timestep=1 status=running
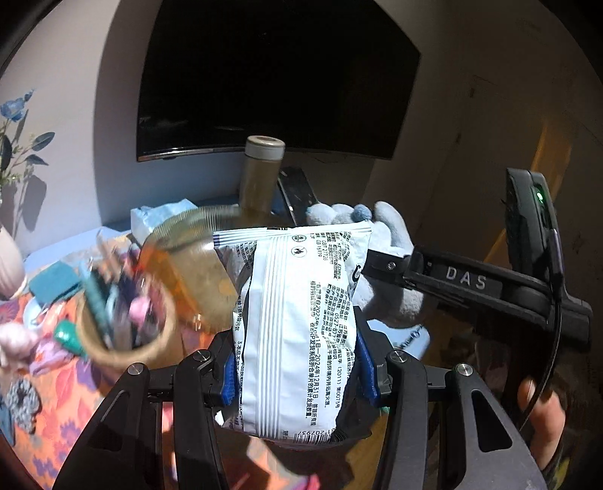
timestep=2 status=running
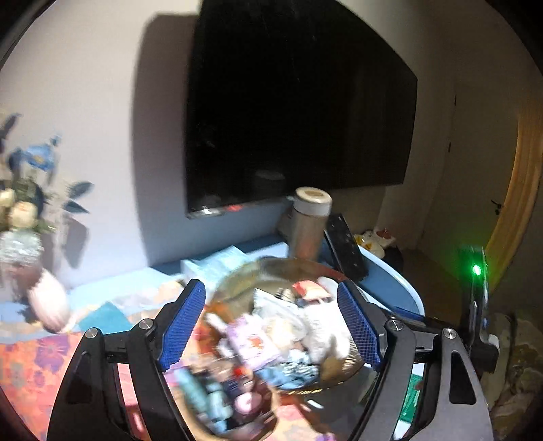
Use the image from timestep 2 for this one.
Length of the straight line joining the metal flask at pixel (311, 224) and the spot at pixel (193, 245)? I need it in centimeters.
~28.9 cm
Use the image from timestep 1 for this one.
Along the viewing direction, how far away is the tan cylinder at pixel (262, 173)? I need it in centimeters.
~40.0 cm
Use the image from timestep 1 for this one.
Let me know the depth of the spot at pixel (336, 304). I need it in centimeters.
~9.6 cm
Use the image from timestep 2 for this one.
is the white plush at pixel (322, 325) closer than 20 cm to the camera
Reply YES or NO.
NO
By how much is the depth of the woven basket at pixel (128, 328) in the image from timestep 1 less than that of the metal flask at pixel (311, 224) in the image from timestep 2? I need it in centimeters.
25.1 cm
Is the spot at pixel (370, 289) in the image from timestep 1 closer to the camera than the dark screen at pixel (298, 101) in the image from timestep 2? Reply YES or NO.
YES
